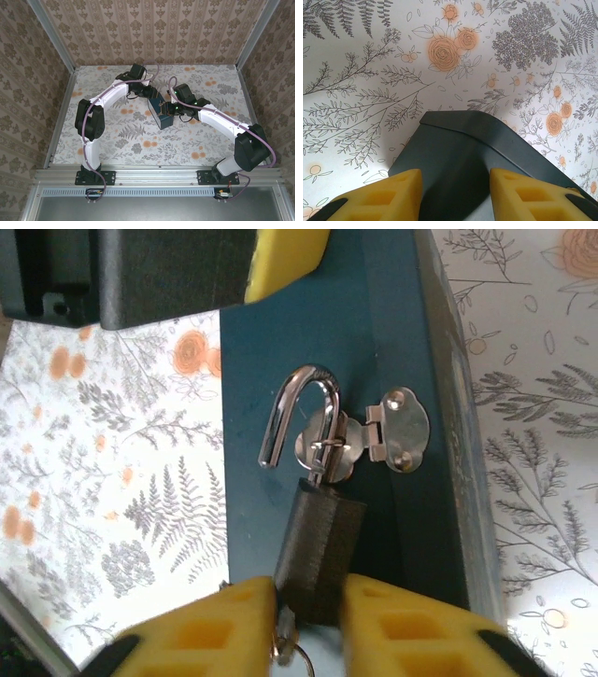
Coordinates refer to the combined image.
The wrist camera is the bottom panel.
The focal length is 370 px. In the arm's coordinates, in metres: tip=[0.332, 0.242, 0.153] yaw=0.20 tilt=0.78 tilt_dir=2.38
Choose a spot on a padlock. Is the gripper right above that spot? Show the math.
Padlock: pixel (318, 541)
Going straight down, the gripper lands at: (306, 591)
Gap right in the image ≈ 0.008 m
Gap up in the image ≈ 0.014 m
Image right, in the arm's axes = (cos(yaw), sin(yaw)) = (cos(0.20), sin(0.20)) = (0.980, 0.199)
Image up, in the arm's axes = (-sin(yaw), cos(yaw)) = (-0.199, 0.980)
Move = gap right × image right + gap up × image up = 0.008 × (0.980, 0.199) + 0.014 × (-0.199, 0.980) = (0.005, 0.015) m
Target = tip + move = (0.332, 0.242) + (0.005, 0.015) = (0.337, 0.257) m
Distance to move = √(0.005² + 0.015²) = 0.016 m
Lined up (within 0.02 m)? 0.016 < 0.02, so yes
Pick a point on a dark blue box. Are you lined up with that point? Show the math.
Dark blue box: pixel (272, 341)
Going straight down, the gripper lands at: (306, 591)
Gap right in the image ≈ -0.016 m
Gap up in the image ≈ 0.077 m
Image right, in the arm's axes = (cos(yaw), sin(yaw)) = (cos(0.20), sin(0.20)) = (0.980, 0.199)
Image up, in the arm's axes = (-sin(yaw), cos(yaw)) = (-0.199, 0.980)
Move = gap right × image right + gap up × image up = -0.016 × (0.980, 0.199) + 0.077 × (-0.199, 0.980) = (-0.031, 0.072) m
Target = tip + move = (0.332, 0.242) + (-0.031, 0.072) = (0.301, 0.314) m
Distance to move = √((-0.031)² + 0.072²) = 0.078 m
Lined up (within 0.02 m)? 0.078 ≥ 0.02, so no
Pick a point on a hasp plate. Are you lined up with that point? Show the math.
Hasp plate: pixel (402, 428)
Going straight down, the gripper lands at: (306, 591)
Gap right in the image ≈ 0.025 m
Gap up in the image ≈ 0.042 m
Image right, in the arm's axes = (cos(yaw), sin(yaw)) = (cos(0.20), sin(0.20)) = (0.980, 0.199)
Image up, in the arm's axes = (-sin(yaw), cos(yaw)) = (-0.199, 0.980)
Move = gap right × image right + gap up × image up = 0.025 × (0.980, 0.199) + 0.042 × (-0.199, 0.980) = (0.016, 0.046) m
Target = tip + move = (0.332, 0.242) + (0.016, 0.046) = (0.348, 0.288) m
Distance to move = √(0.016² + 0.046²) = 0.049 m
Lined up (within 0.02 m)? 0.049 ≥ 0.02, so no
